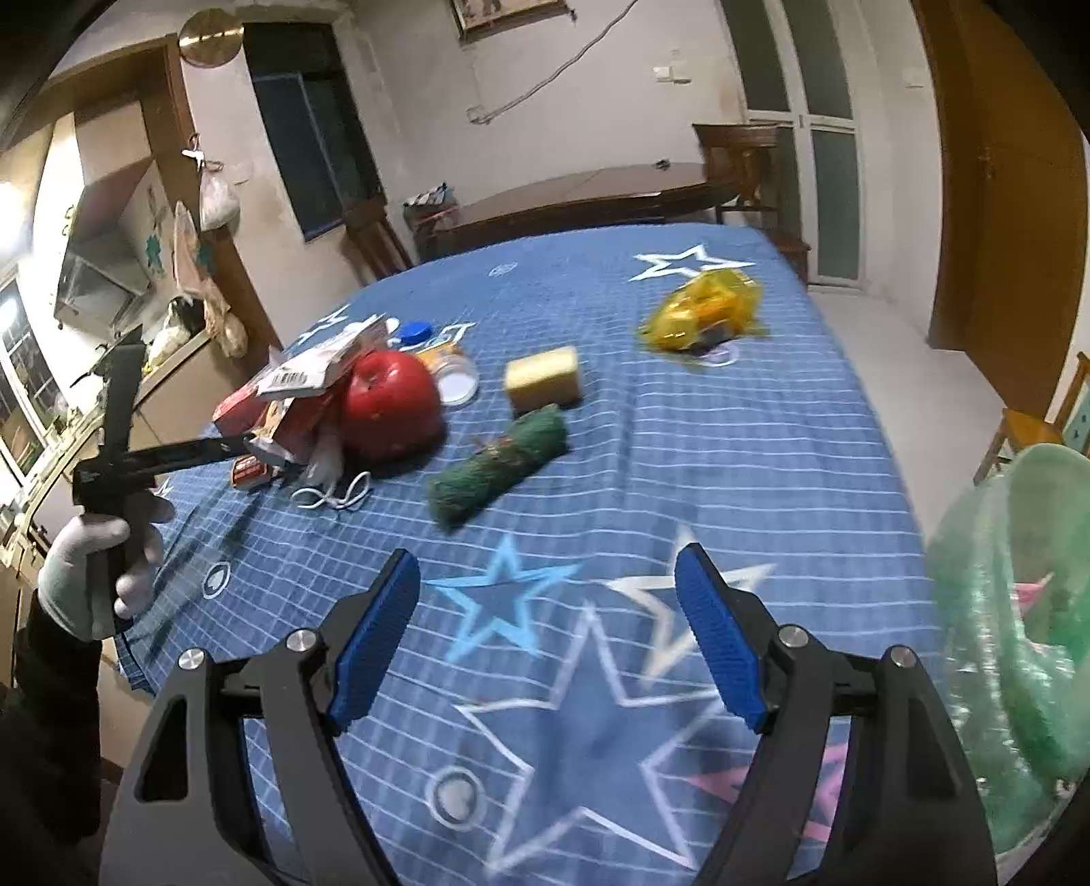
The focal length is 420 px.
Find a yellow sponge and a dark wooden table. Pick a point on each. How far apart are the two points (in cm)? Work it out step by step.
Yellow sponge: at (544, 379), depth ≈ 27.1 cm
Dark wooden table: at (580, 198), depth ≈ 96.3 cm
Gap across the image ≈ 62.5 cm
Depth gap = 96.3 - 27.1 = 69.2 cm
Straight-line distance = √(gap across the image² + depth gap²) = √(62.5² + 69.2²) = 93.2 cm
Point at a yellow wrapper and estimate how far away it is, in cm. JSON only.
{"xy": [706, 311], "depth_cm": 28.1}
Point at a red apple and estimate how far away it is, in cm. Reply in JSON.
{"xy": [389, 406], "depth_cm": 24.7}
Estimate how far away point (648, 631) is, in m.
0.152
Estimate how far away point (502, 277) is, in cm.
54.4
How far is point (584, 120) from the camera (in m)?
1.595
